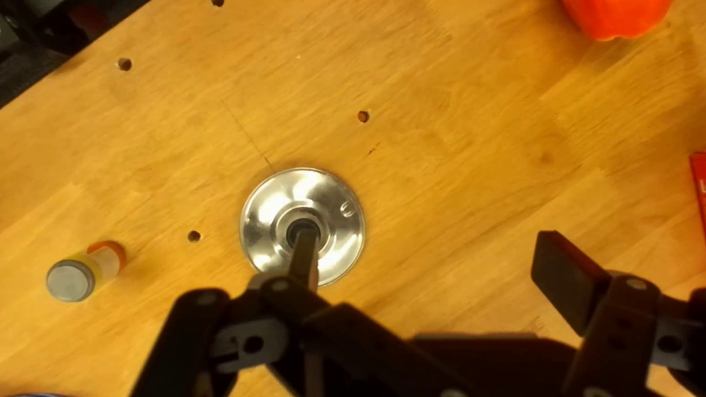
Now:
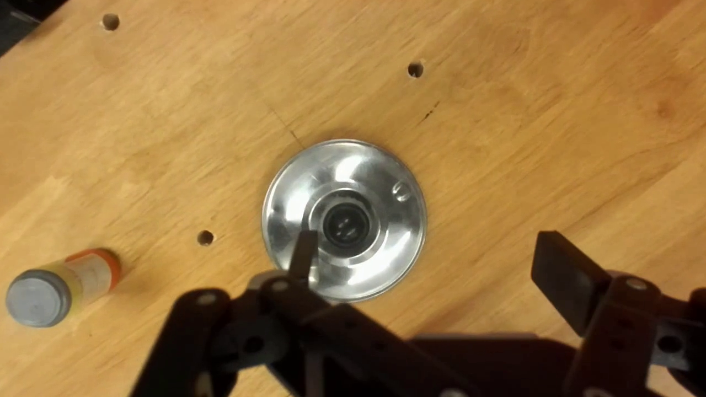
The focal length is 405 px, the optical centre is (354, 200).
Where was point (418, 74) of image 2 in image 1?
[365, 120]
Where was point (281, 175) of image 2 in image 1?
[256, 192]
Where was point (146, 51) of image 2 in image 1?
[152, 89]
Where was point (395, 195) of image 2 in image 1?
[342, 212]
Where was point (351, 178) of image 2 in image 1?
[309, 198]
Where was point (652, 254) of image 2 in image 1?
[531, 263]
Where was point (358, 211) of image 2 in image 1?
[313, 224]
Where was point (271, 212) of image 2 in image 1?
[247, 220]
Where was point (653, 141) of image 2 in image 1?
[537, 180]
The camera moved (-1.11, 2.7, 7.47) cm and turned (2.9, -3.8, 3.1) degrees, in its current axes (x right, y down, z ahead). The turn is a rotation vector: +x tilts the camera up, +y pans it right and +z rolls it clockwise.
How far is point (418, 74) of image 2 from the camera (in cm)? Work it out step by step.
Match in image 1: (365, 120)
Lens distortion: small
Corrected for the turn = (365, 120) rotated by (-2.9, 3.8, -3.1) degrees = (388, 140)
Disparity in y = 140 - 74 = 66 px
Pixels from centre = 140 - 200 = -60 px
Depth = (focal length × move down - pixels from centre × move ahead) / disparity = (405 × 2.7 - (-60) × 7.47) / 66 = (1093.5 - (-448.2)) / 66 = 1541.7 / 66 = 23.4 cm
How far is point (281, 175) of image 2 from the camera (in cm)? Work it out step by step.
Match in image 1: (256, 192)
Lens distortion: small
Corrected for the turn = (256, 192) rotated by (-2.9, 3.8, -3.1) degrees = (284, 217)
Disparity in y = 217 - 175 = 42 px
Pixels from centre = 217 - 200 = 17 px
Depth = (focal length × move down - pixels from centre × move ahead) / disparity = (405 × 2.7 - 17 × 7.47) / 42 = (1093.5 - 126.99) / 42 = 966.51 / 42 = 23.0 cm
